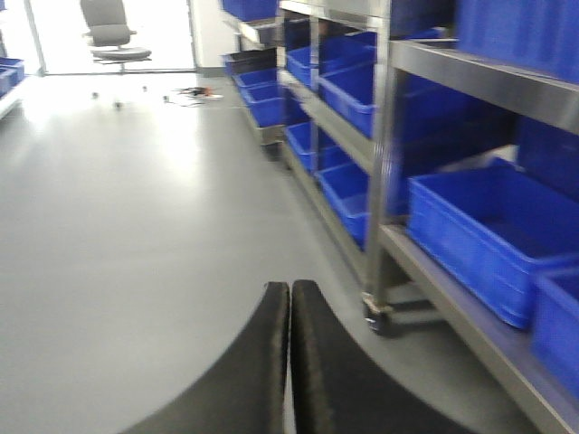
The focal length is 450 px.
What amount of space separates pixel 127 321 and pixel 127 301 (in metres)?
0.11

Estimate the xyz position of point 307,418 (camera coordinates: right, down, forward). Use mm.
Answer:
(3, 37, 77)

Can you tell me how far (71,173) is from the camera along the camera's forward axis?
2634mm

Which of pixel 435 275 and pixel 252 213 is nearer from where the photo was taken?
pixel 435 275

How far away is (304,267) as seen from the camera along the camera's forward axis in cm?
172.7

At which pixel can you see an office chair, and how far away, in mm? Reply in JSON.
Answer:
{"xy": [113, 31], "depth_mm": 4167}

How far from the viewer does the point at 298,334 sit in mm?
96

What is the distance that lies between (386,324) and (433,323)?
0.507ft

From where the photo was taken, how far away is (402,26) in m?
1.09

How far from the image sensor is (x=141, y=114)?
12.246ft

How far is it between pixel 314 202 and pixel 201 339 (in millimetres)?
843

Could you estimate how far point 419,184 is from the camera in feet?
3.67

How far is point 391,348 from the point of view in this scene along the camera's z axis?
133.3cm

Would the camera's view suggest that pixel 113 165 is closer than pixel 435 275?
No

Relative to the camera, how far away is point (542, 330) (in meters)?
0.82

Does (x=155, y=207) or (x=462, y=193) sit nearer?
(x=462, y=193)

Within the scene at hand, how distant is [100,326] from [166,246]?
0.49m

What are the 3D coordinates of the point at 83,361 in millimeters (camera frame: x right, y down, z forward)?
(-602, 467, 1322)
